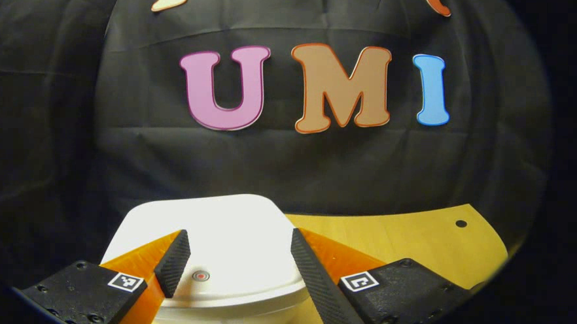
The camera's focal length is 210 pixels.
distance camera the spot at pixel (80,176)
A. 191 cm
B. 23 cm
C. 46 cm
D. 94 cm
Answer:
C
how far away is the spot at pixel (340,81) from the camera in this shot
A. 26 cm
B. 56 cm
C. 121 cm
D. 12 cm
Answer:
B
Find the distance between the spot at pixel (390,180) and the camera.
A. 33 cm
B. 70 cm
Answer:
B
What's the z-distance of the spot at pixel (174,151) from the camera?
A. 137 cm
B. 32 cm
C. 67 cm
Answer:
C
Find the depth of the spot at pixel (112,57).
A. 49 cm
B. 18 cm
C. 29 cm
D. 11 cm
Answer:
A
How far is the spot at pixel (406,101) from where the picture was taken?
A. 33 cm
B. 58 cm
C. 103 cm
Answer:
B
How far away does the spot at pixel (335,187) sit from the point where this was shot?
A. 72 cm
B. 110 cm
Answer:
A
